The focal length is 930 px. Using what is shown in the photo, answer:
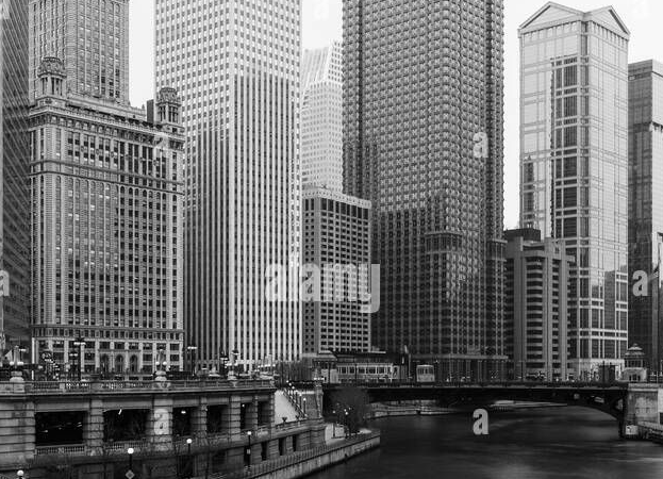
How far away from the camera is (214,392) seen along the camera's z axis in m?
78.1

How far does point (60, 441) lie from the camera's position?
63297 mm

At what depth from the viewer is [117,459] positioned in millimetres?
60699

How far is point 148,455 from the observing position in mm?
63197

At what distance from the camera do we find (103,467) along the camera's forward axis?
197ft

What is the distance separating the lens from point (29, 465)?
184 ft

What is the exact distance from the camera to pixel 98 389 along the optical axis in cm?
6350

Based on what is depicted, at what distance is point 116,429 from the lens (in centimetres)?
6655

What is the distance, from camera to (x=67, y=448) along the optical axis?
59.5 meters
